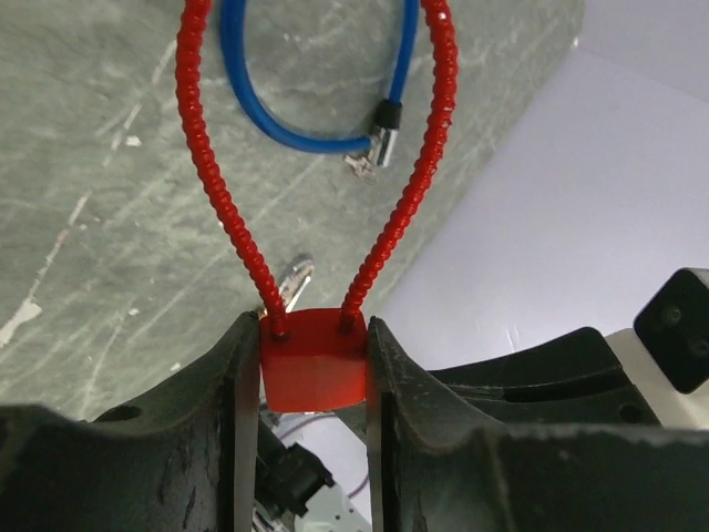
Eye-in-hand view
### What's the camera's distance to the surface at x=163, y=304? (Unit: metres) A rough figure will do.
0.38

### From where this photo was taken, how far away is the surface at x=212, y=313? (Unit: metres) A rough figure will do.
0.44

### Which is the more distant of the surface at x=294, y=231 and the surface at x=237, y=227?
surface at x=294, y=231

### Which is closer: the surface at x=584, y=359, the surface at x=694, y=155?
surface at x=584, y=359

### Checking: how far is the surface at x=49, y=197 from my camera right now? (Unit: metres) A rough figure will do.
0.25

